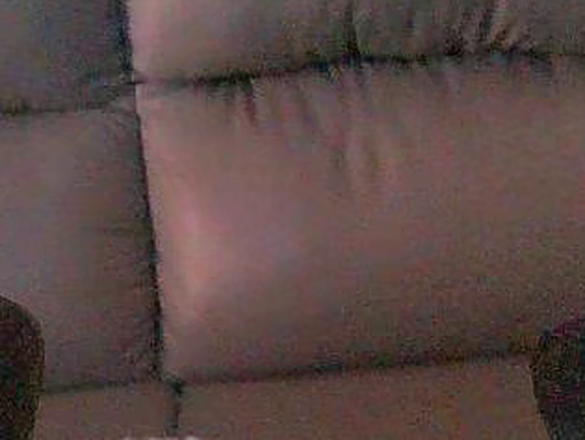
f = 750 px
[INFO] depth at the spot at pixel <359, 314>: 66.5 centimeters
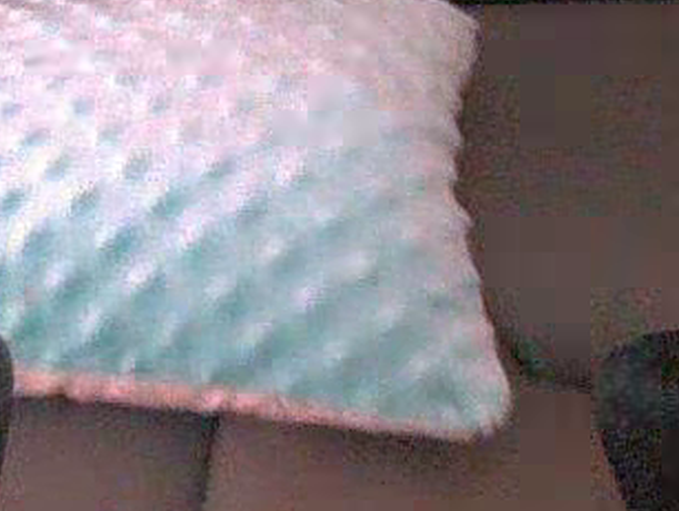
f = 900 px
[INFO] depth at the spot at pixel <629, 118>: 48.8 centimeters
